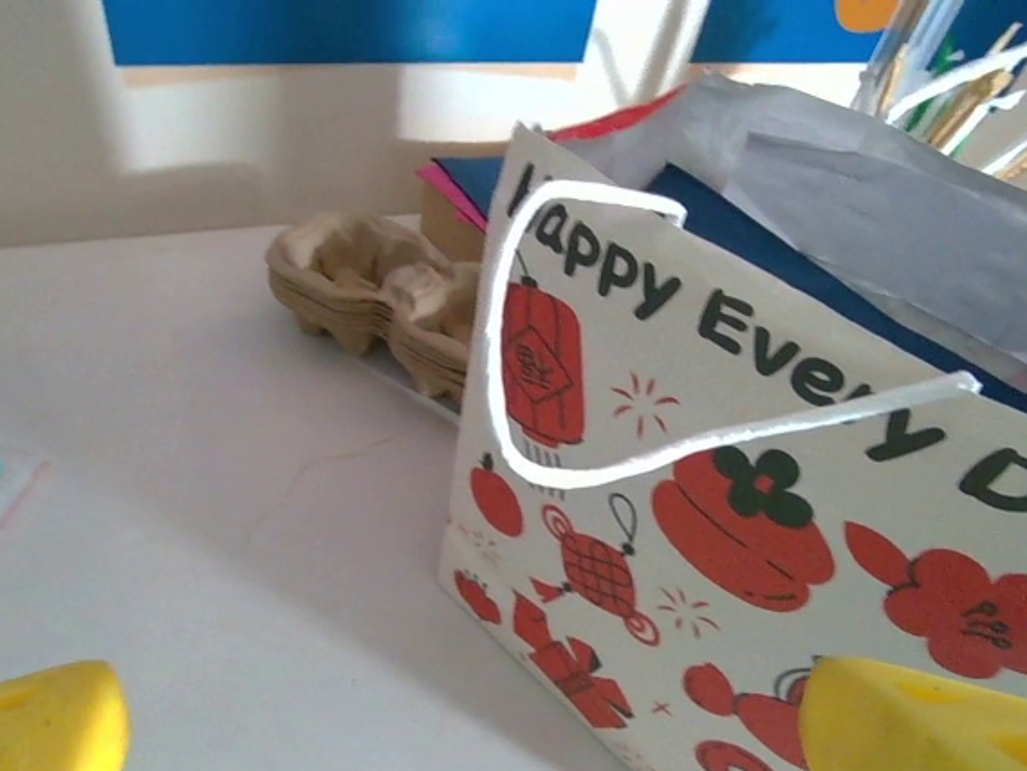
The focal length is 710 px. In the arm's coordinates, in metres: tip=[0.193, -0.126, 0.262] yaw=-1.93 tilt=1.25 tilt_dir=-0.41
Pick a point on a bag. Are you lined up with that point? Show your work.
Bag: pixel (820, 501)
Where the gripper would land if lowered vertically: below the image
Error right in the image ~ 0.103 m
Error up in the image ~ 0.080 m
Image right, in the arm's axes = (cos(yaw), sin(yaw)) = (cos(-1.93), sin(-1.93)) = (-0.352, -0.936)
Image up, in the arm's axes = (-sin(yaw), cos(yaw)) = (0.936, -0.352)
Move = error right * image right + error up * image up = 0.103 * (-0.352, -0.936) + 0.080 * (0.936, -0.352) = (0.039, -0.125) m
Target = tip + move = (0.193, -0.126) + (0.039, -0.125) = (0.232, -0.251) m
Distance to move = sqrt(0.039**2 + (-0.125)**2) = 0.131 m
Lined up (within 0.02 m)? 0.131 >= 0.02, so no
